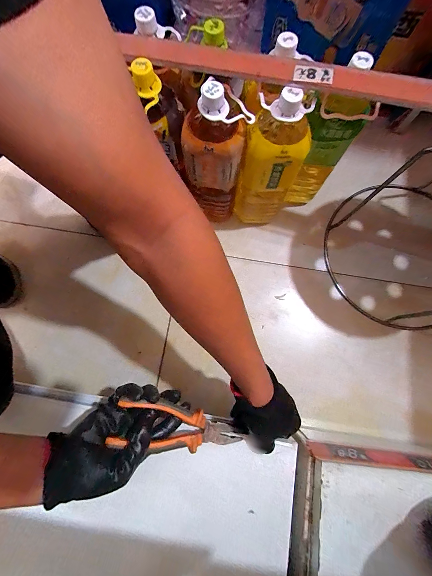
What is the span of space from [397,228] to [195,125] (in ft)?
1.80

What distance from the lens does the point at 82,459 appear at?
0.29 m

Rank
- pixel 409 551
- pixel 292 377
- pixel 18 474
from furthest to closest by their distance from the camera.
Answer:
pixel 292 377 → pixel 409 551 → pixel 18 474

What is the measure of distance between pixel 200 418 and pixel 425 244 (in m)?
0.67

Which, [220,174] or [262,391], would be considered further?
[220,174]

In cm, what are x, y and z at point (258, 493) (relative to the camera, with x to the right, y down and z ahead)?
(6.6, 31.7, 38.0)

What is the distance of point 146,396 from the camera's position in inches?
13.64

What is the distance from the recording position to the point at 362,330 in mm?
568

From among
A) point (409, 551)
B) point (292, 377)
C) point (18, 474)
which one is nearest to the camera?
point (18, 474)

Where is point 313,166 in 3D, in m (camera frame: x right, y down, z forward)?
(0.195, -0.242, 0.490)

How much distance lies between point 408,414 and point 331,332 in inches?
9.22

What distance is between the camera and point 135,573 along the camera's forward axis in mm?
431

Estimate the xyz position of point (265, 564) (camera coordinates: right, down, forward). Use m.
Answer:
(0.071, 0.396, 0.353)

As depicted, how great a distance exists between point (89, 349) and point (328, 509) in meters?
0.54

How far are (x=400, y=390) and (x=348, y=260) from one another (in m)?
0.31

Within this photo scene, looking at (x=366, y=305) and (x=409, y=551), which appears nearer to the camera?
(x=409, y=551)

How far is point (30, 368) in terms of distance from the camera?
53.4 cm

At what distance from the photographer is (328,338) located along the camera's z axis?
56.5cm

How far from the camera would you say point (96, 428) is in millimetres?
315

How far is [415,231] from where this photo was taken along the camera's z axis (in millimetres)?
619

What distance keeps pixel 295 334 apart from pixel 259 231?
0.26 meters

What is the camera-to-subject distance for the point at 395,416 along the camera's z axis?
53.5 cm

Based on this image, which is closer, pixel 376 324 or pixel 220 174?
pixel 220 174
